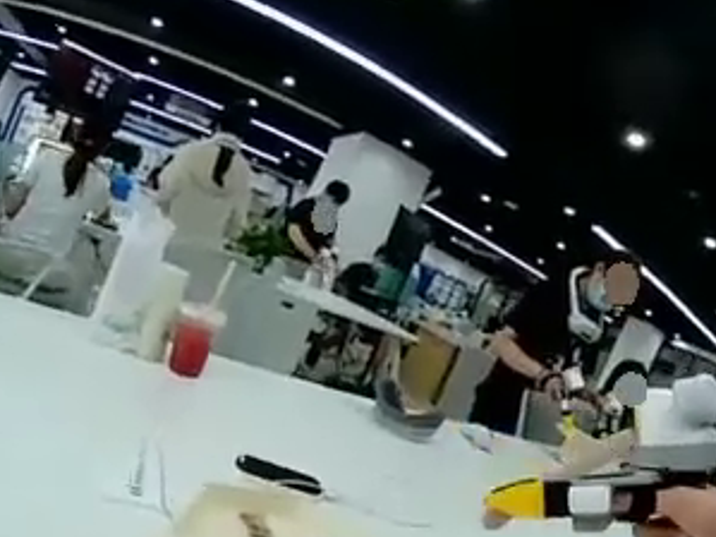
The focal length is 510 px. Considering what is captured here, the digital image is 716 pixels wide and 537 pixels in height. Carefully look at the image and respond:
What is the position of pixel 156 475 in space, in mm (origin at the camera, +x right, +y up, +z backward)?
(-238, -224, -515)

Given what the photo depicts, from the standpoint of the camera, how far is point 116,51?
565.8cm

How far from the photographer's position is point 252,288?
1.750m

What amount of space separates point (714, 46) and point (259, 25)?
400.7cm

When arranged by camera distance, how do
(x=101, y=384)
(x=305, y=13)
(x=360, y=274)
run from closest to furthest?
(x=101, y=384)
(x=305, y=13)
(x=360, y=274)

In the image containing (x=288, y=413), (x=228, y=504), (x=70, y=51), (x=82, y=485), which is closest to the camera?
(x=82, y=485)

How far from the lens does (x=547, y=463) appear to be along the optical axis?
1308 mm

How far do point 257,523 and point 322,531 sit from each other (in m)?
0.074

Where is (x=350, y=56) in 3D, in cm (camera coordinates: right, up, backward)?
(-9.4, 170.8, -380.7)

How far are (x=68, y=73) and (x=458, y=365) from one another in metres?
4.162

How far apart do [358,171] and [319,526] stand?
18.792 ft

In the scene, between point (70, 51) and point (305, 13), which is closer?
point (70, 51)

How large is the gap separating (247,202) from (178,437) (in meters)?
2.072

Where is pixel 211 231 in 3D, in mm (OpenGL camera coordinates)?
(-726, 206, -2466)

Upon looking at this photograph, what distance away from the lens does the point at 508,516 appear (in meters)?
0.342

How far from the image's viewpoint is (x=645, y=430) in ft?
1.056

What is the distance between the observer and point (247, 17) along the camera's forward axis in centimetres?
458.1

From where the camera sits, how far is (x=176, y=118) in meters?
6.642

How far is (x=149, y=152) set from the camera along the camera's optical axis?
6.480 metres

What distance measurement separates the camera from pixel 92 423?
566 mm

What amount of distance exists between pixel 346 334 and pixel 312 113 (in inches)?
126.78

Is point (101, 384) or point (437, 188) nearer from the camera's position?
point (101, 384)

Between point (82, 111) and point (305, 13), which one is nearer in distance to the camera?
point (82, 111)
